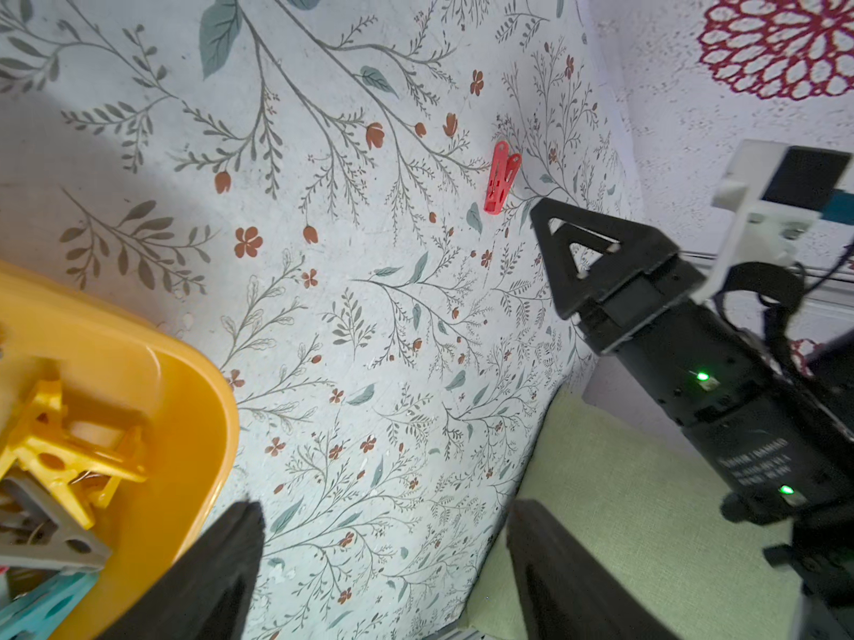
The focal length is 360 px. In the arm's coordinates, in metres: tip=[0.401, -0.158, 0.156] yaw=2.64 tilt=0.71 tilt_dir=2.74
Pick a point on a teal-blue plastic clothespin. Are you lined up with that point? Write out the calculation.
Teal-blue plastic clothespin: at (33, 616)
Spot straight below the gripper: (216, 325)
Error right in the picture ≈ -0.104 m
Error up in the picture ≈ -0.098 m
Picture right, in the arm's axes = (cos(yaw), sin(yaw)) = (cos(2.64), sin(2.64)) = (-0.877, 0.481)
Picture up, in the arm's axes = (-sin(yaw), cos(yaw)) = (-0.481, -0.877)
Move = error right × picture right + error up × picture up = -0.104 × (-0.877, 0.481) + (-0.098) × (-0.481, -0.877) = (0.138, 0.036) m
Goal = tip + move = (0.401, -0.158) + (0.138, 0.036) = (0.539, -0.122) m
Length of the move = √(0.138² + 0.036²) = 0.143 m
Lined up (within 0.02 m)? 0.143 ≥ 0.02, so no
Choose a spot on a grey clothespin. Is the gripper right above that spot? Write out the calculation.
Grey clothespin: at (37, 538)
Spot straight below the gripper: (216, 325)
Error right in the picture ≈ -0.094 m
Error up in the picture ≈ -0.066 m
Picture right, in the arm's axes = (cos(yaw), sin(yaw)) = (cos(2.64), sin(2.64)) = (-0.877, 0.481)
Picture up, in the arm's axes = (-sin(yaw), cos(yaw)) = (-0.481, -0.877)
Move = error right × picture right + error up × picture up = -0.094 × (-0.877, 0.481) + (-0.066) × (-0.481, -0.877) = (0.114, 0.013) m
Goal = tip + move = (0.401, -0.158) + (0.114, 0.013) = (0.515, -0.145) m
Length of the move = √(0.114² + 0.013²) = 0.115 m
Lined up (within 0.02 m)? 0.115 ≥ 0.02, so no
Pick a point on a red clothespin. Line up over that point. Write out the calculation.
Red clothespin: at (506, 163)
Spot straight below the gripper: (216, 325)
Error right in the picture ≈ 0.267 m
Error up in the picture ≈ 0.077 m
Picture right, in the arm's axes = (cos(yaw), sin(yaw)) = (cos(2.64), sin(2.64)) = (-0.877, 0.481)
Picture up, in the arm's axes = (-sin(yaw), cos(yaw)) = (-0.481, -0.877)
Move = error right × picture right + error up × picture up = 0.267 × (-0.877, 0.481) + 0.077 × (-0.481, -0.877) = (-0.271, 0.061) m
Goal = tip + move = (0.401, -0.158) + (-0.271, 0.061) = (0.130, -0.097) m
Length of the move = √((-0.271)² + 0.061²) = 0.278 m
Already lined up (within 0.02 m)? 0.278 ≥ 0.02, so no
